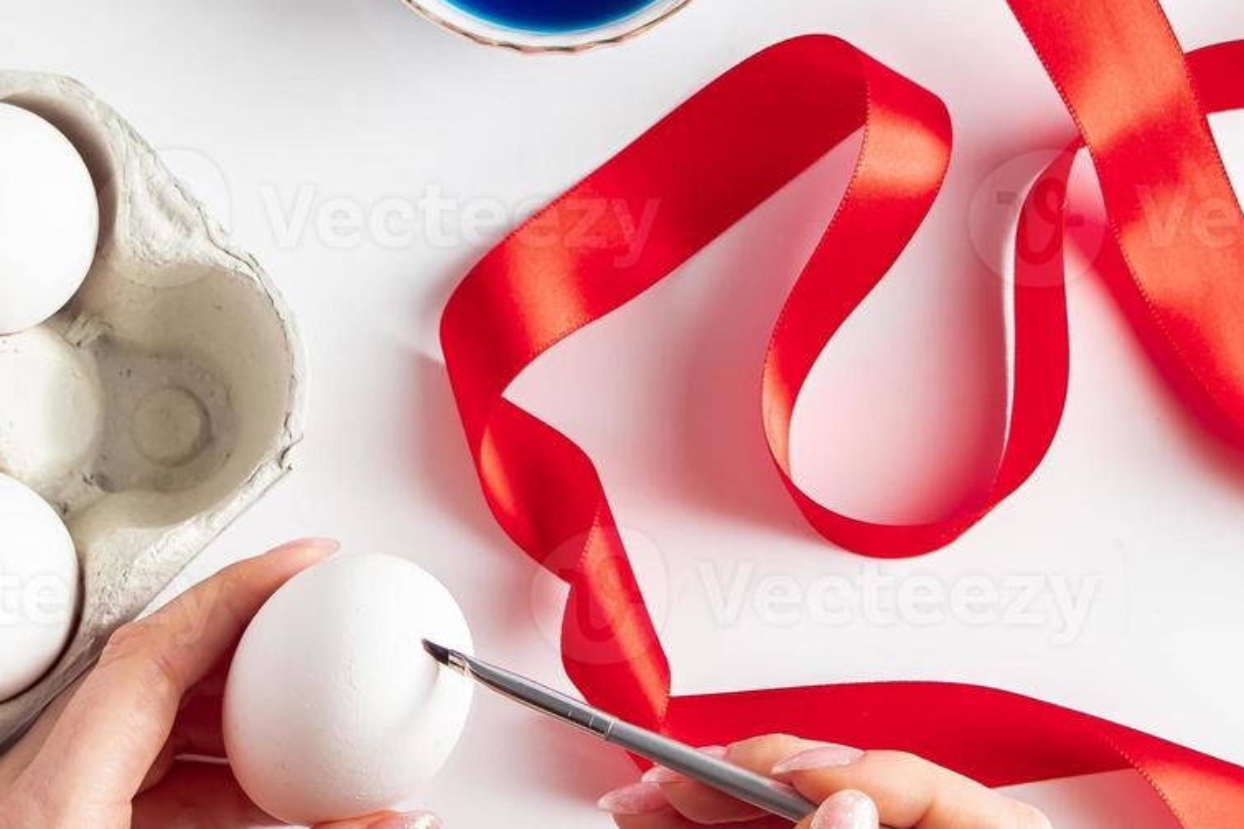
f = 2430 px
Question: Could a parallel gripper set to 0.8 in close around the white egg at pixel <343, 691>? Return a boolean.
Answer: False

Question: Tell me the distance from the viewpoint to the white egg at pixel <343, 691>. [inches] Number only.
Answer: 16.9

